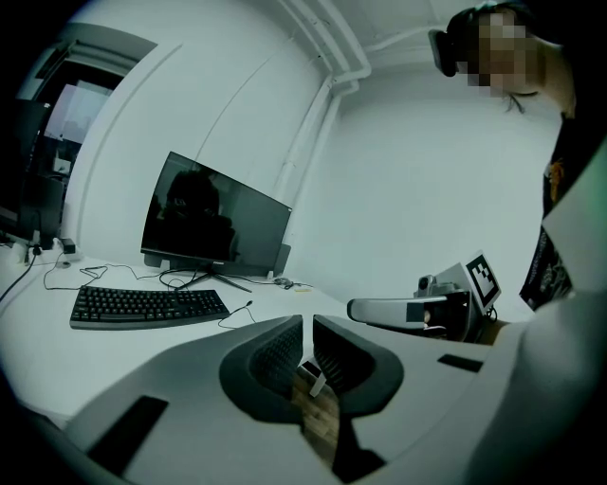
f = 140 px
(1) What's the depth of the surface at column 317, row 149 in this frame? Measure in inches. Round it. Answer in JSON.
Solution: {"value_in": 43}
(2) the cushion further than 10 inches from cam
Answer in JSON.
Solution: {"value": null}
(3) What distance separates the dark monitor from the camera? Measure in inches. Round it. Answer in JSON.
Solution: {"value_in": 21}
